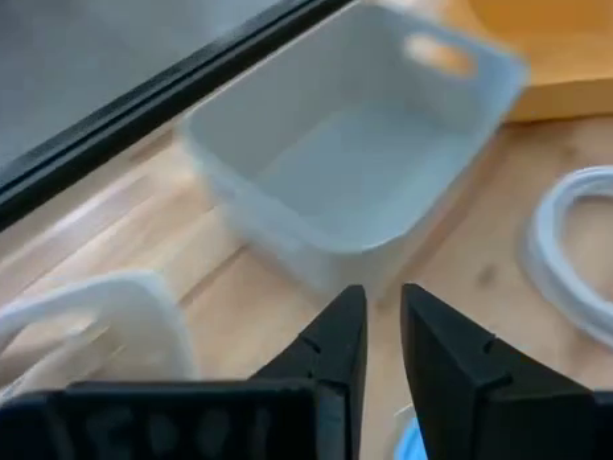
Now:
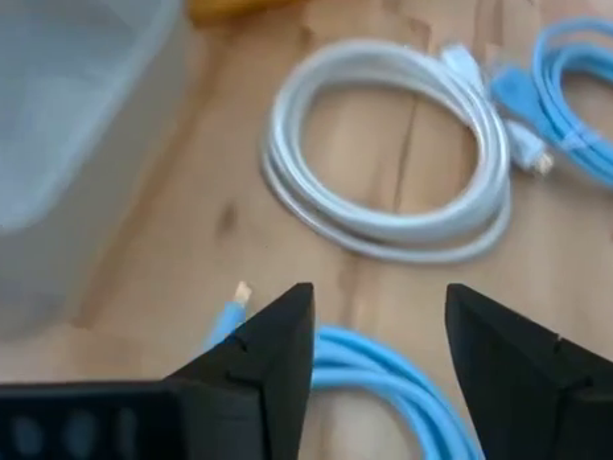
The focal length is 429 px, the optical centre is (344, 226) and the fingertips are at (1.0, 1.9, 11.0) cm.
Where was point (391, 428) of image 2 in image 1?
out of view
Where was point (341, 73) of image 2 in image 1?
[600, 188]
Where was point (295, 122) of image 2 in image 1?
[556, 217]
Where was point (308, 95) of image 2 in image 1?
[570, 199]
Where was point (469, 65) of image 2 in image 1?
out of view
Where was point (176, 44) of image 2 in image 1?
[490, 145]
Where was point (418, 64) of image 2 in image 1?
out of view
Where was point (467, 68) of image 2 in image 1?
out of view
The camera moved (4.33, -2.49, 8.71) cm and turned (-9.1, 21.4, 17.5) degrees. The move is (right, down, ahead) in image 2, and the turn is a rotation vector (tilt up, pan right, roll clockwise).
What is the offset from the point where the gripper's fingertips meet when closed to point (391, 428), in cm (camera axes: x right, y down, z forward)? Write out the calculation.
In image 1: out of view, so can't triangulate
Depth ≈ 18.8 cm
Right of the camera = (x - centre x) · depth / focal length = (391 - 344) · 18.8 / 429 = 2.1 cm
Down from the camera = (y - centre y) · depth / focal length = (428 - 226) · 18.8 / 429 = 8.9 cm
From the fingertips = (right, down, depth) - fingertips = (2.1, 8.9, 18.8) - (1.0, 1.9, 11.0) = (1.1, 7.0, 7.8) cm
Between the fingers? no
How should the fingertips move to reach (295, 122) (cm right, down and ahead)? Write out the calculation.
In image 1: (556, 217)
Lens distortion: small
With the camera's turn undone = (556, 217) rotated by (9.1, -21.4, -17.5) degrees = (364, 117)
Parallax in x = 364 - 295 = 69 px
Pixels from centre = 364 - 344 = 20 px
Depth = (focal length · move right - pixels from centre · move ahead) / parallax = (429 · 4.33 - 20 · 8.71) / 69 = (1857.57 - 174.2) / 69 = 1683.37 / 69 = 24.4 cm
Right of the camera = (x - centre x) · depth / focal length = (295 - 344) · 24.4 / 429 = -2.8 cm
Down from the camera = (y - centre y) · depth / focal length = (122 - 226) · 24.4 / 429 = -5.9 cm
From the fingertips = (right, down, depth) - fingertips = (-2.8, -5.9, 24.4) - (1.0, 1.9, 11.0) = (-3.8, -7.8, 13.4) cm
Between the fingers? no
